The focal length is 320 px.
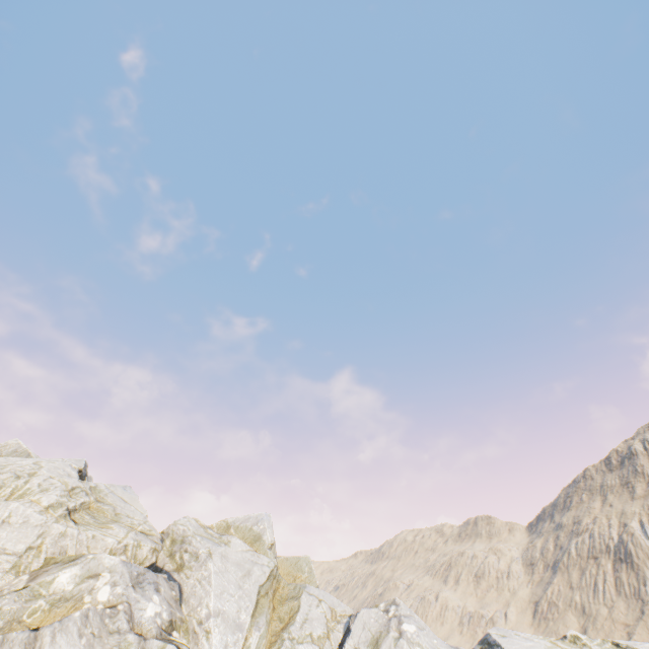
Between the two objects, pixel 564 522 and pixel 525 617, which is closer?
pixel 525 617

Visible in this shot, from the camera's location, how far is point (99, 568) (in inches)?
608

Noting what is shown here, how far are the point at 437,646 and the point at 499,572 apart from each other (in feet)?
272

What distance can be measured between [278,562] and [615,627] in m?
57.1

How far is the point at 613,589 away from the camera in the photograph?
53156 millimetres

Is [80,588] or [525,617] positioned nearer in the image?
[80,588]

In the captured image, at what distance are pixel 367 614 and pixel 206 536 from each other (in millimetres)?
10289

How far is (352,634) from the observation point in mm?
16703

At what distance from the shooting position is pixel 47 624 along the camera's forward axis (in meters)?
13.4

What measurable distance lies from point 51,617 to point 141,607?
11.1 feet

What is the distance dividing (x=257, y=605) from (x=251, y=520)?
221 inches

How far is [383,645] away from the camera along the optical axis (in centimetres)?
1572

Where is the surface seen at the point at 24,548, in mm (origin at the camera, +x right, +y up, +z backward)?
(-14140, -10551, -15312)

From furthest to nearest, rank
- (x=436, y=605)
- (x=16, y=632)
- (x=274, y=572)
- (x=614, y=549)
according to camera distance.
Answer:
(x=436, y=605) → (x=614, y=549) → (x=274, y=572) → (x=16, y=632)

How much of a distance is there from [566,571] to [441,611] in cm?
2670

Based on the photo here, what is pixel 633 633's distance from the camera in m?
44.8

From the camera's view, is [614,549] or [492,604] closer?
[614,549]

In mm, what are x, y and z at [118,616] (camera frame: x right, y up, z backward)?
(-8953, -12648, -14078)

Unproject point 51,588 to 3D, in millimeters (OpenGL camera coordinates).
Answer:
(-12080, -11677, -14344)

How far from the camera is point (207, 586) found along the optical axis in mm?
16734

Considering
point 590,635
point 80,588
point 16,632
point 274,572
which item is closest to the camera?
point 16,632

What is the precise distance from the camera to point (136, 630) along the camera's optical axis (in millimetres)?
14039

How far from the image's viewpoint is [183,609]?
16.0m
